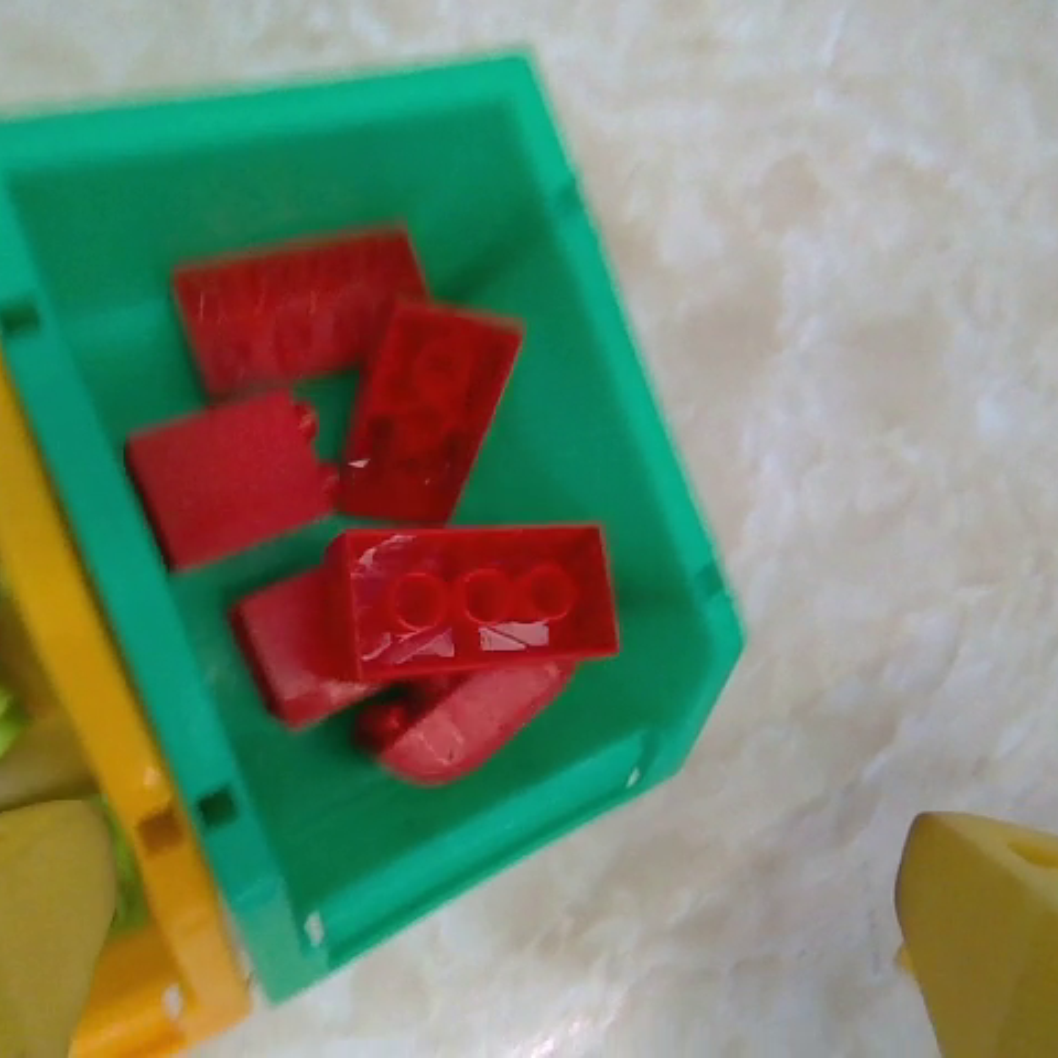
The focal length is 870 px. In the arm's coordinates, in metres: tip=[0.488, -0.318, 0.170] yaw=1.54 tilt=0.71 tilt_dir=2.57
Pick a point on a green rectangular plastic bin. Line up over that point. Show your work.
Green rectangular plastic bin: pixel (635, 474)
Spot straight below the gripper: (274, 736)
Offset right in the image ≈ 0.064 m
Offset up in the image ≈ 0.062 m
Image right, in the arm's axes = (cos(yaw), sin(yaw)) = (cos(1.54), sin(1.54)) = (0.031, 1.000)
Image up, in the arm's axes = (-sin(yaw), cos(yaw)) = (-1.000, 0.031)
Move = offset right · image right + offset up · image up = 0.064 · (0.031, 1.000) + 0.062 · (-1.000, 0.031) = (-0.060, 0.066) m
Goal = tip + move = (0.488, -0.318) + (-0.060, 0.066) = (0.428, -0.252) m
Distance to move = √((-0.060)² + 0.066²) = 0.089 m
Lined up already (within 0.02 m)? 0.089 ≥ 0.02, so no
